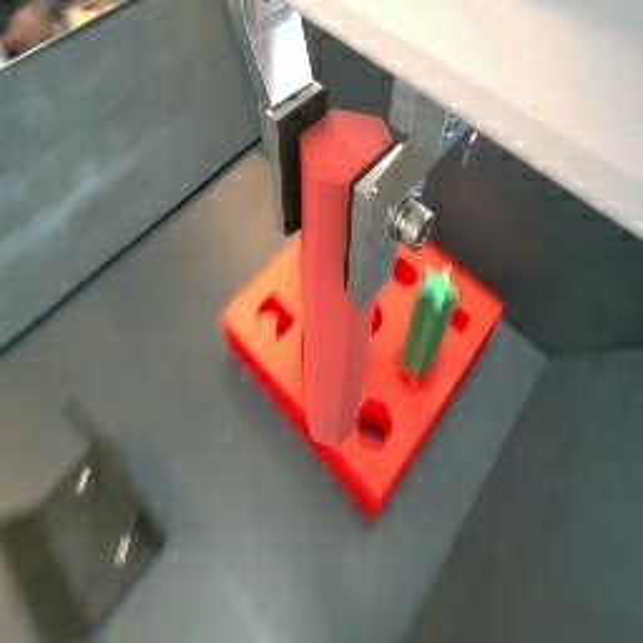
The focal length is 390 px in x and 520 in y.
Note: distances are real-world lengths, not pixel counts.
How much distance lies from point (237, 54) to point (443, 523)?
1.929 feet

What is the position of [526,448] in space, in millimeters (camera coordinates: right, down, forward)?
(220, 99, 403)

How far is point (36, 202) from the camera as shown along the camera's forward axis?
0.495 meters

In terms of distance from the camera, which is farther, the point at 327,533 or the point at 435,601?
the point at 327,533

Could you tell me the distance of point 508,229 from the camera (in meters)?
0.451

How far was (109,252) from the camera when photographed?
21.18 inches

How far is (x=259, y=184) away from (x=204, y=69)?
159 mm

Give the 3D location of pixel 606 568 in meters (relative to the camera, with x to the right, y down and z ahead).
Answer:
(0.215, 0.137, 0.286)

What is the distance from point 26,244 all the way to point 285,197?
499mm

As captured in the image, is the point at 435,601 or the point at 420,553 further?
the point at 420,553

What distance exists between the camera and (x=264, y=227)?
569 millimetres

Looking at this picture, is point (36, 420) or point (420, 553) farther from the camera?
point (36, 420)

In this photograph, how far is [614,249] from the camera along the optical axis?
0.382 metres

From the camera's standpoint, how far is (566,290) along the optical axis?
1.405 ft

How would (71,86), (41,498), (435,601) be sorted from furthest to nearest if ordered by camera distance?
(71,86), (41,498), (435,601)

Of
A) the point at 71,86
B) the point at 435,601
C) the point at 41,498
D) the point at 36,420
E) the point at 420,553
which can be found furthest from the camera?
the point at 71,86

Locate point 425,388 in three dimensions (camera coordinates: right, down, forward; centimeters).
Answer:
(11.5, 5.2, 40.3)

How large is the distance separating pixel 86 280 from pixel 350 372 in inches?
18.59

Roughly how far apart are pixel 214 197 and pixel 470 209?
36.5cm

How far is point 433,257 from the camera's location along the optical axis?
481 mm

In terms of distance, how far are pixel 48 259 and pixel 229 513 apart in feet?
1.133

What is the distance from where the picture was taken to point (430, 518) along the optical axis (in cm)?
39.7

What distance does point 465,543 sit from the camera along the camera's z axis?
1.219ft
